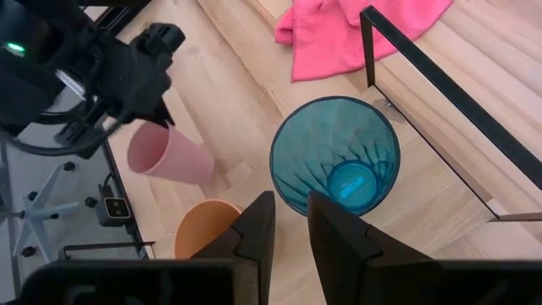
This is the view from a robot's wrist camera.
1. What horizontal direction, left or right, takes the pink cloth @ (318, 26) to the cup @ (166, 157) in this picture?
left
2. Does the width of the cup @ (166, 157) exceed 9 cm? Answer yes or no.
no
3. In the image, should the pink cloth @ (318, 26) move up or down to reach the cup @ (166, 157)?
down
